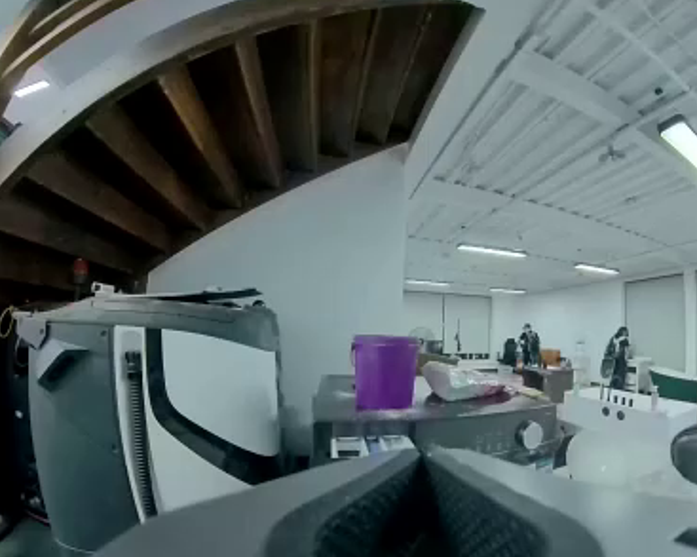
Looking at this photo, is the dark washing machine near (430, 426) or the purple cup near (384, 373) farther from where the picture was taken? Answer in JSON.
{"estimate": "purple cup"}
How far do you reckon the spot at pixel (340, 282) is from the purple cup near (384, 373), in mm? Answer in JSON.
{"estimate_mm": 1474}
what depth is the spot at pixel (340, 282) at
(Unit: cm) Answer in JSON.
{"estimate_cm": 206.9}
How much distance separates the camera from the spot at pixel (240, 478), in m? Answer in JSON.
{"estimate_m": 0.614}
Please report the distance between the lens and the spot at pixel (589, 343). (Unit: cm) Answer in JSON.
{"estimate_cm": 439.1}
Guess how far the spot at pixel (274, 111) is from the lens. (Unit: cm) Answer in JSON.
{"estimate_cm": 144.5}
